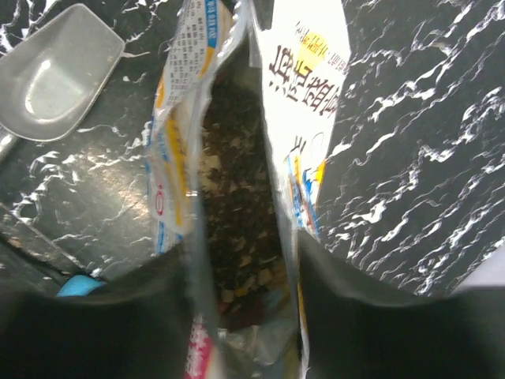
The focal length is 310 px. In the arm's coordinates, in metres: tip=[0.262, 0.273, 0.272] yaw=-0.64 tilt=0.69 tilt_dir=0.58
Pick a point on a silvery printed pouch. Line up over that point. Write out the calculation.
Silvery printed pouch: at (207, 35)
Spot straight below the gripper: (195, 164)
Error right in the image: about -0.010 m (as if seen from straight overhead; perspective puts the point's pixel right of the landing spot)
Error up in the image: about 0.101 m
Image right, in the arm's axes = (cos(yaw), sin(yaw)) = (cos(-0.64), sin(-0.64)) = (0.802, -0.597)
Image up, in the arm's axes = (-sin(yaw), cos(yaw)) = (0.597, 0.802)
Move = error right * image right + error up * image up = -0.010 * (0.802, -0.597) + 0.101 * (0.597, 0.802) = (0.052, 0.087) m
New position = tip + move = (0.262, 0.273) + (0.052, 0.087) = (0.314, 0.360) m
Distance to move = sqrt(0.052^2 + 0.087^2) = 0.101 m
Lined up before moving (within 0.02 m)? 0.101 >= 0.02, so no
